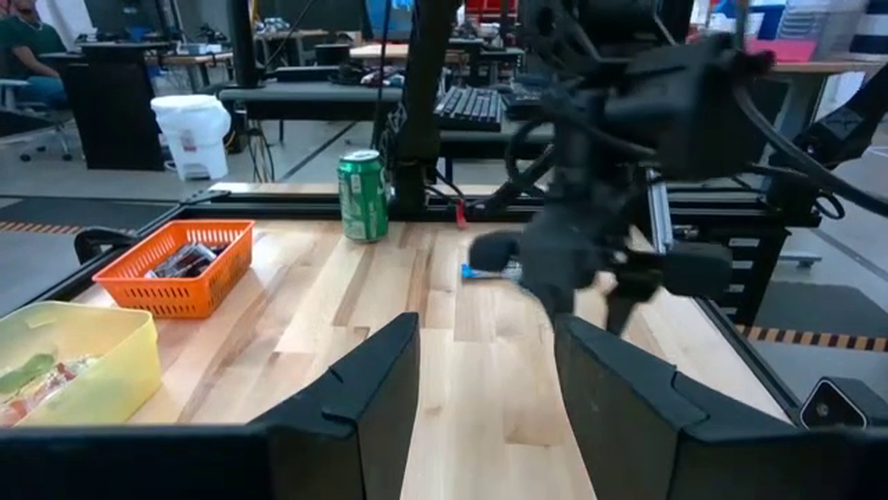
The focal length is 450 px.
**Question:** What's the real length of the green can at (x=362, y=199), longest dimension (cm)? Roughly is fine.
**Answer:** It measures roughly 12 cm.

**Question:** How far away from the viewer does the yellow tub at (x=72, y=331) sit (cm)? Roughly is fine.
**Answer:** The yellow tub at (x=72, y=331) sits about 40 cm away.

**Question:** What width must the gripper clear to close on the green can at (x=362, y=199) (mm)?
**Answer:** Something like 61 mm.

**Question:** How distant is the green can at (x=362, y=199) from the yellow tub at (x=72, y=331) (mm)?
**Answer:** That's roughly 341 mm.

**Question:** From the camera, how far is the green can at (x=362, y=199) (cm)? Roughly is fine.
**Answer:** Roughly 62 cm from the viewpoint.

